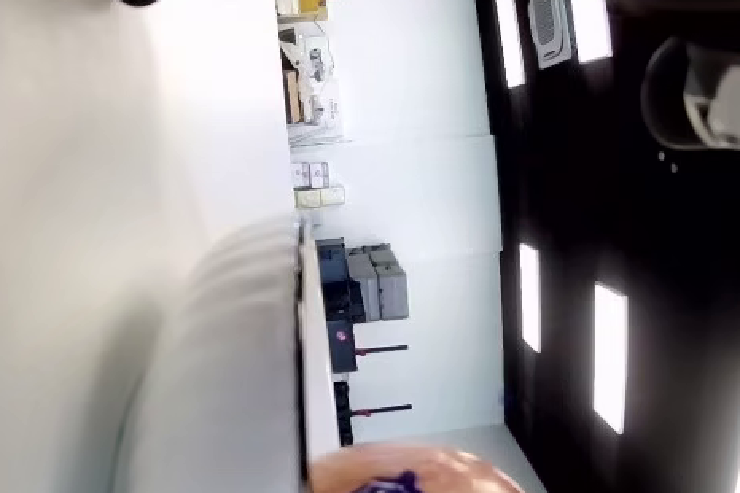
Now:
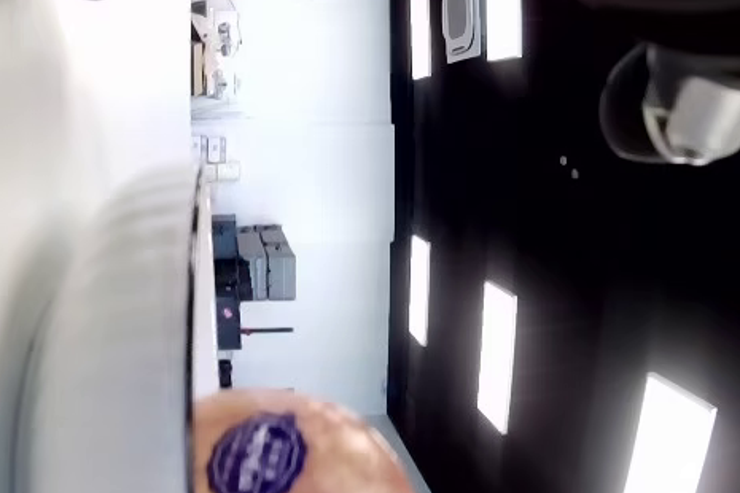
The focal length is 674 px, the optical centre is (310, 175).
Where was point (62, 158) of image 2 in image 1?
[147, 215]
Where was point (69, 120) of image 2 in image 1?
[151, 173]
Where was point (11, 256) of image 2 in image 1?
[94, 333]
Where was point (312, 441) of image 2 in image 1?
out of view
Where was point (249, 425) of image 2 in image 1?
out of view
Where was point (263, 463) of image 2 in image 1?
out of view
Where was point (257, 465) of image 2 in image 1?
out of view
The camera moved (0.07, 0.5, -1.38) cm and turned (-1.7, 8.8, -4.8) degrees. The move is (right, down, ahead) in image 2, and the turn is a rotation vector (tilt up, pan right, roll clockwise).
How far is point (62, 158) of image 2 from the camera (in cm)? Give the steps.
Match in image 1: (147, 215)
Lens distortion: too large to triangulate
Depth by eye: about 16.0 cm
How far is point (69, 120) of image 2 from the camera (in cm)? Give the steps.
Match in image 1: (151, 173)
Lens distortion: too large to triangulate
Depth by eye: about 16.7 cm
